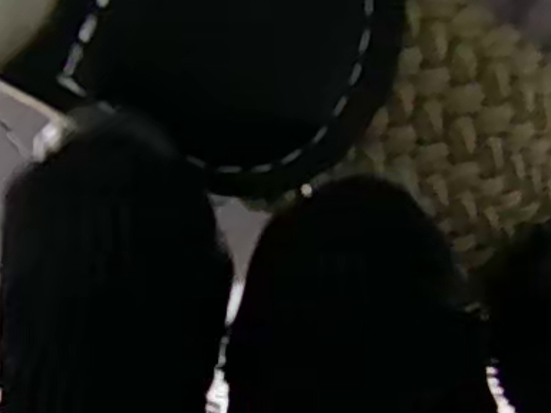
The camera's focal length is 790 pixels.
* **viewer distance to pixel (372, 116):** 8.4 centimeters
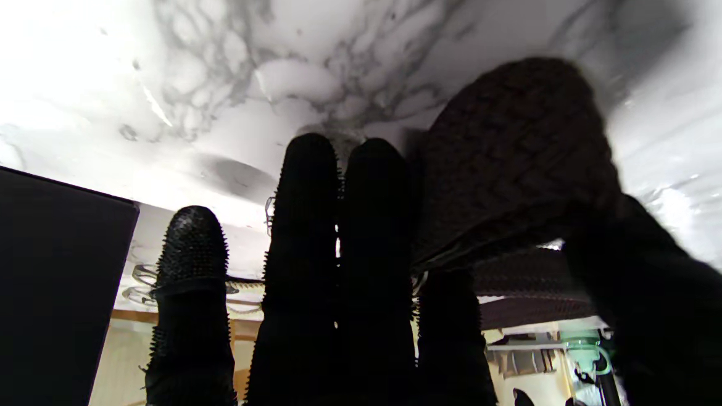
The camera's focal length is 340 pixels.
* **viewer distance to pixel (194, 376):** 9.0 centimeters
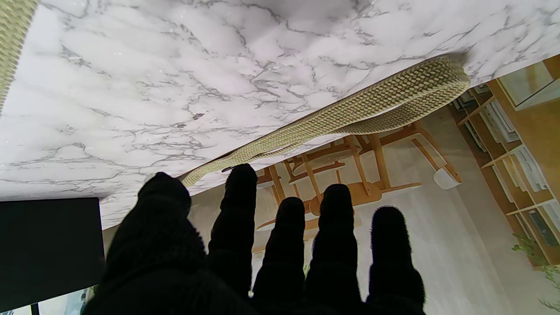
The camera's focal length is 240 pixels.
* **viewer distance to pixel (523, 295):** 45.9 centimeters
